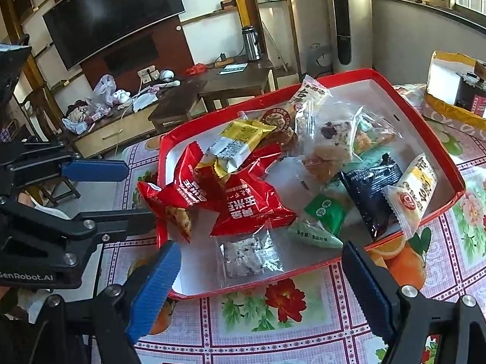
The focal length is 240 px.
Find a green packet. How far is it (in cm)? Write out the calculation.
Pixel: (324, 212)
Opposite edges: (320, 222), (338, 200)
Apparent size = √((338 − 320)² + (222 − 200)²) = 28 px
Real size ≈ 2.3 cm
Depth = focal length × real size / apparent size = 240 × 2.3 / 28 = 19.7 cm
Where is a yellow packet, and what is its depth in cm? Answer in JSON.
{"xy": [236, 140], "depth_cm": 20.8}
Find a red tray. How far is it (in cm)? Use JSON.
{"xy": [457, 178], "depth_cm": 16.2}
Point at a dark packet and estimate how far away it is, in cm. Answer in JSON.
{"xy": [373, 186], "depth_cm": 17.0}
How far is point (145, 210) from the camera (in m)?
0.135
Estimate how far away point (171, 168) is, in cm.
27.6
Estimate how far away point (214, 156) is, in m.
0.205
